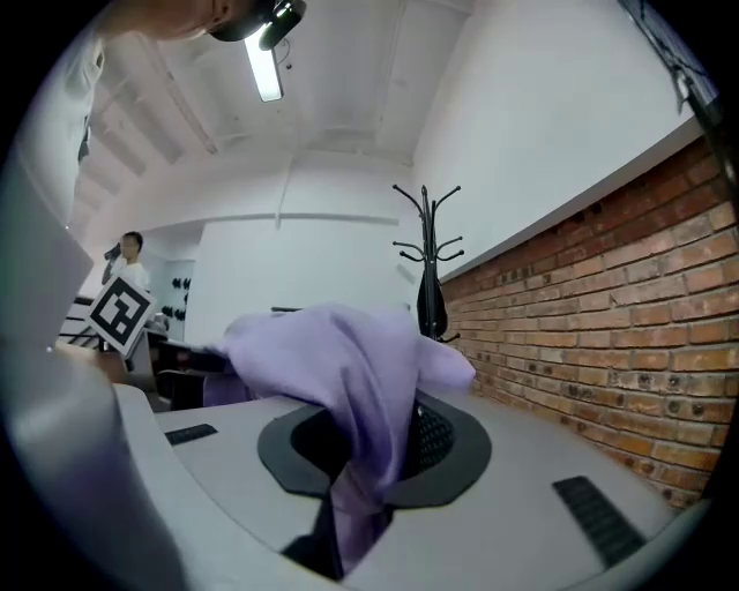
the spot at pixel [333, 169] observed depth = 170.0 cm
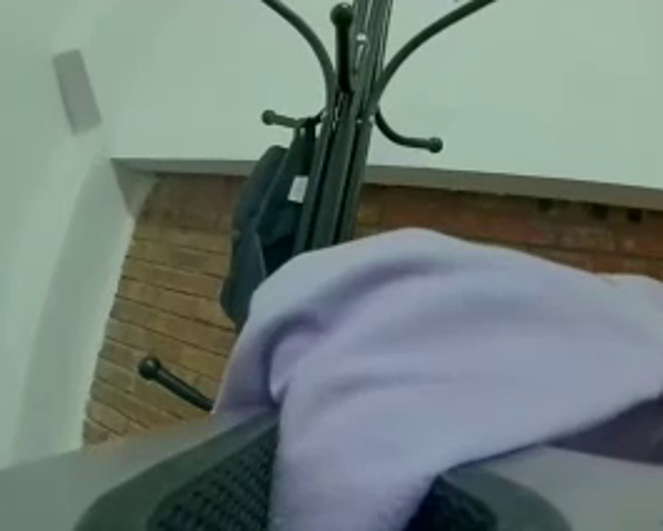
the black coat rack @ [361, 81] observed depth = 37.1 cm
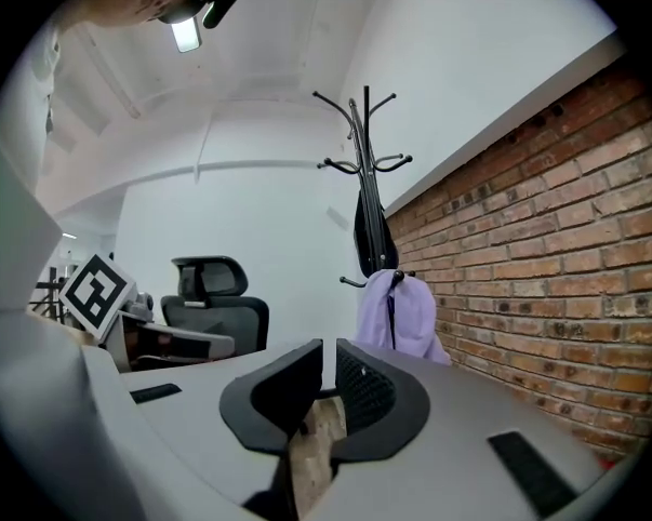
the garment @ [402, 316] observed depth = 28.1 cm
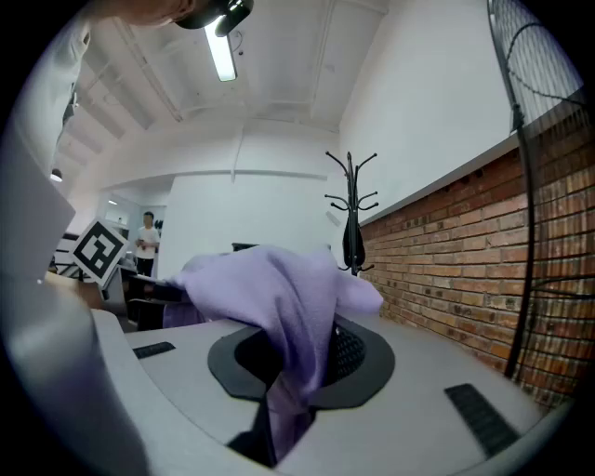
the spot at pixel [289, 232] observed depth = 161.5 cm
